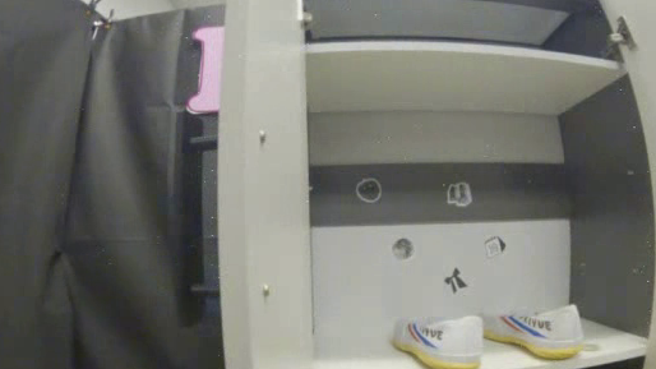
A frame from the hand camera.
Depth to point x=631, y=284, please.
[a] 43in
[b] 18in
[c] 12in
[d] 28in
[b]
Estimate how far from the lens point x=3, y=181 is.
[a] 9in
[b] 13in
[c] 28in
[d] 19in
[c]
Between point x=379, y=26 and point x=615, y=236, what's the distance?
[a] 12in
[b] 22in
[b]
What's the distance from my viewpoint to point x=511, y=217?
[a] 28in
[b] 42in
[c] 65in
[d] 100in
[a]
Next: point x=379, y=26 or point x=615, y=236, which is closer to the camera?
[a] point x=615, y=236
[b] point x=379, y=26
[a]
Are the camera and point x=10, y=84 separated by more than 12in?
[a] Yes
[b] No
[a]
